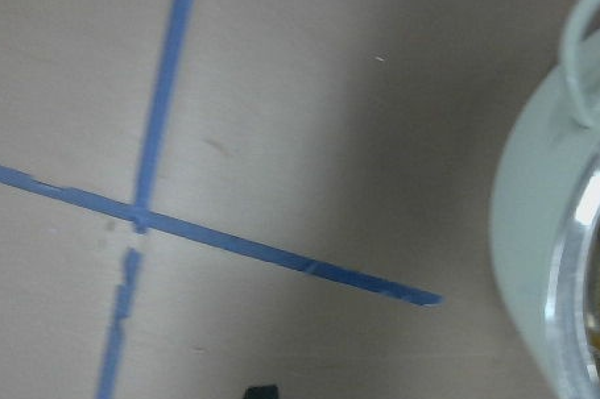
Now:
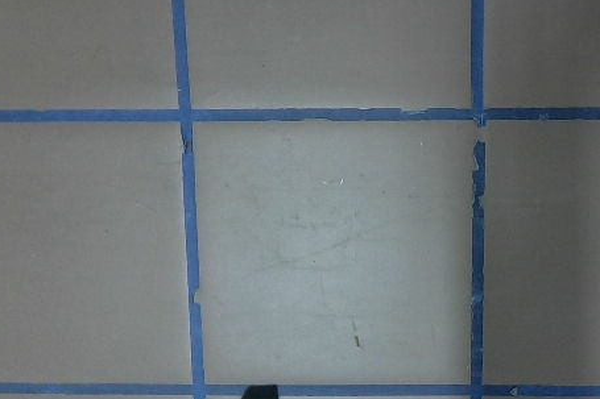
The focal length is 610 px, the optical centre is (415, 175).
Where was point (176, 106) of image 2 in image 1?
out of view
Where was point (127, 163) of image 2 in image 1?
out of view
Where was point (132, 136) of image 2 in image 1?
out of view
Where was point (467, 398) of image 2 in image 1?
out of view
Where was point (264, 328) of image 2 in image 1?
out of view
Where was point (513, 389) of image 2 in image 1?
out of view
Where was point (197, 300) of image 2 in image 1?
out of view
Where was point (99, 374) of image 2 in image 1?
out of view
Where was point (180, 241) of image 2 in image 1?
out of view
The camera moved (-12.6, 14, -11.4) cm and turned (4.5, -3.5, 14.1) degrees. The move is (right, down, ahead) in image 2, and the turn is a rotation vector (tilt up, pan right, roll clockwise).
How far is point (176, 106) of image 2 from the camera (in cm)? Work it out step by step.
In image 1: out of view, so can't triangulate
Depth: about 49.7 cm
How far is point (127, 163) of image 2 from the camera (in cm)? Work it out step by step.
In image 1: out of view, so can't triangulate
Depth: about 50.5 cm
